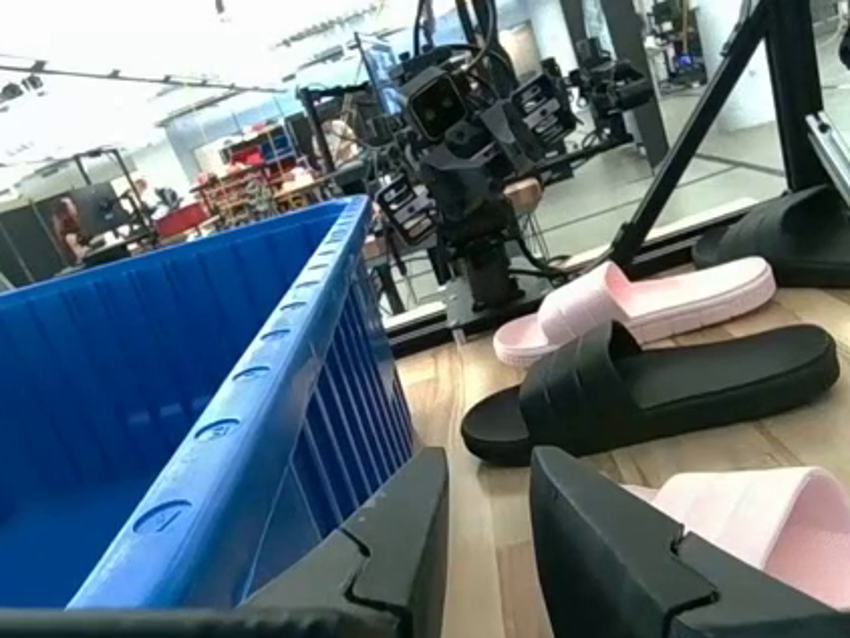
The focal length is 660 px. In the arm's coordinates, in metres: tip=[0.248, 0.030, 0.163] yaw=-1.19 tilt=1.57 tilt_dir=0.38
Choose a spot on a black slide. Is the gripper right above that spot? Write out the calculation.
Black slide: at (609, 395)
Spot straight below the gripper: below the image
Error right in the image ≈ 0.056 m
Error up in the image ≈ 0.301 m
Image right, in the arm's axes = (cos(yaw), sin(yaw)) = (cos(-1.19), sin(-1.19)) = (0.372, -0.928)
Image up, in the arm's axes = (-sin(yaw), cos(yaw)) = (0.928, 0.372)
Move = error right · image right + error up · image up = 0.056 · (0.372, -0.928) + 0.301 · (0.928, 0.372) = (0.300, 0.060) m
New position = tip + move = (0.248, 0.030) + (0.300, 0.060) = (0.548, 0.090) m
Length of the move = √(0.300² + 0.060²) = 0.306 m
Lined up (within 0.02 m)? 0.306 ≥ 0.02, so no
